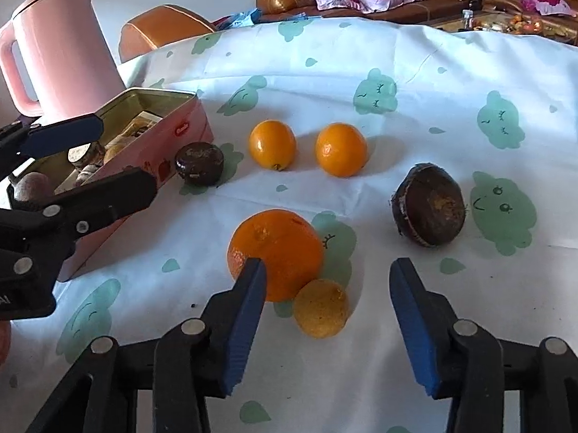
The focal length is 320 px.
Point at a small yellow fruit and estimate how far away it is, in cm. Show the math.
Pixel: (321, 308)
Edge pixels: (292, 308), (349, 308)
Apparent size = 349 - 292 = 57 px
Actual size ≈ 2.5 cm
Depth = focal length · actual size / apparent size = 320 · 2.5 / 57 = 14.0 cm
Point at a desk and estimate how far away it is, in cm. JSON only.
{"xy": [569, 284], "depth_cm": 13.1}
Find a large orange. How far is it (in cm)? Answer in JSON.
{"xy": [276, 252], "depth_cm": 14.2}
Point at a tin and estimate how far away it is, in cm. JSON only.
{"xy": [177, 131], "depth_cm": 24.8}
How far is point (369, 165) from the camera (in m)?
0.230
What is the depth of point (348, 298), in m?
0.138
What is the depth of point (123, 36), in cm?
131.8
